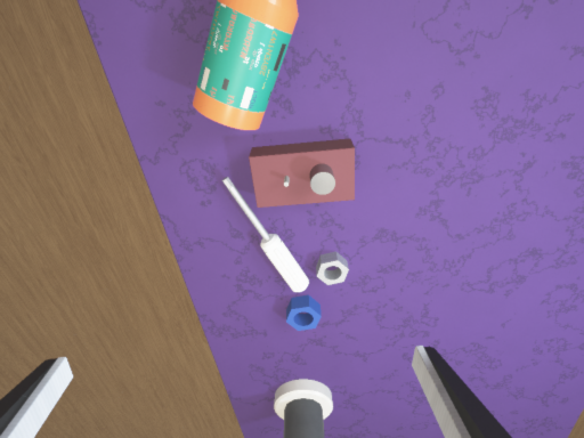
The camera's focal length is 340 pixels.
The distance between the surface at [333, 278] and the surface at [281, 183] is 13.9 cm.
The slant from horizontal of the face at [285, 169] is 0 degrees.
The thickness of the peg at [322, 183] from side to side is 2.1 cm.
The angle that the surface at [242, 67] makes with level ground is 7 degrees.
